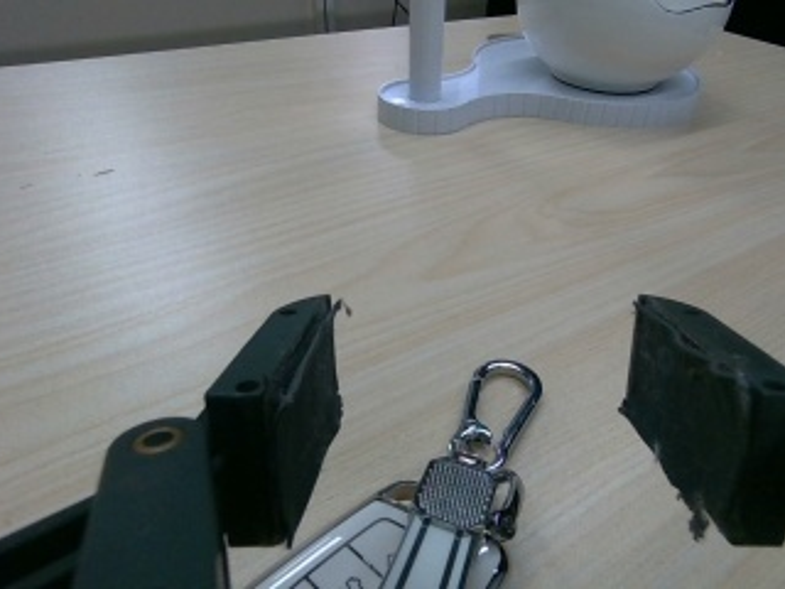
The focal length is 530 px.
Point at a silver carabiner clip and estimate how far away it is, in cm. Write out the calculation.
Pixel: (472, 435)
Edge pixels: (467, 401), (523, 425)
Apparent span = sqrt((523 - 467)**2 + (425 - 401)**2) = 61 px
Physical span ~ 1.7 cm
Distance = focal length * physical span / apparent span = 530 * 1.7 / 61 = 14.8 cm
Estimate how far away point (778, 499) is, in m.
0.068
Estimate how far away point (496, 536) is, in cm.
10.8
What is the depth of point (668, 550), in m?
0.125
